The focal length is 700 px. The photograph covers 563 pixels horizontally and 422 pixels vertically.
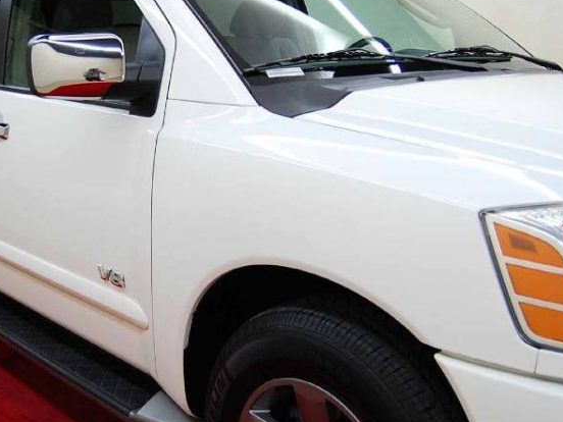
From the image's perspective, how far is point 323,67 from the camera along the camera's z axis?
1736mm

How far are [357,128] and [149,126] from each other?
0.53 m

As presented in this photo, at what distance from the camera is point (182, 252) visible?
1.55m

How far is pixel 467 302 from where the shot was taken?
1148 millimetres

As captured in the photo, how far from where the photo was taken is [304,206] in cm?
132

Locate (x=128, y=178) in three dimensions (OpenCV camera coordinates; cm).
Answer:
(-37, -8, 167)

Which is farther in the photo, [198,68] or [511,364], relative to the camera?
[198,68]

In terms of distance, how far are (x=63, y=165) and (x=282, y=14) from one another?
2.33ft

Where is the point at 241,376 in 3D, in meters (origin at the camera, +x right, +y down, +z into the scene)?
(-0.09, 0.35, 1.48)

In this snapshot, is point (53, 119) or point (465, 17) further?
point (465, 17)

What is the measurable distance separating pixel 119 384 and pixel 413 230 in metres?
1.04

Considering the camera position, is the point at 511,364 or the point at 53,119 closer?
the point at 511,364

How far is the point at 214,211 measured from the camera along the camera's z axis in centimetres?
148

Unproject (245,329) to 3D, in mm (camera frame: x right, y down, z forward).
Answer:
(-78, 253, 1496)

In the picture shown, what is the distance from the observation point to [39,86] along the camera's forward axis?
159 centimetres

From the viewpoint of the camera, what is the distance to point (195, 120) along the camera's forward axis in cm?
158

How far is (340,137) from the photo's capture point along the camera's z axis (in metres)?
1.37

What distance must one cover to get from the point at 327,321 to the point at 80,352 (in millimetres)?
1030

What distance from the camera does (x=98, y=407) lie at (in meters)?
2.35

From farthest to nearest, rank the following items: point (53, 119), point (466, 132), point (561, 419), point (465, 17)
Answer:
1. point (465, 17)
2. point (53, 119)
3. point (466, 132)
4. point (561, 419)

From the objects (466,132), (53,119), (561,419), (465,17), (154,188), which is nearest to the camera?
(561,419)

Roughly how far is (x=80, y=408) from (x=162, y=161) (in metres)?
1.15

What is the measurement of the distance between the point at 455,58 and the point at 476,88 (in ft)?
1.35
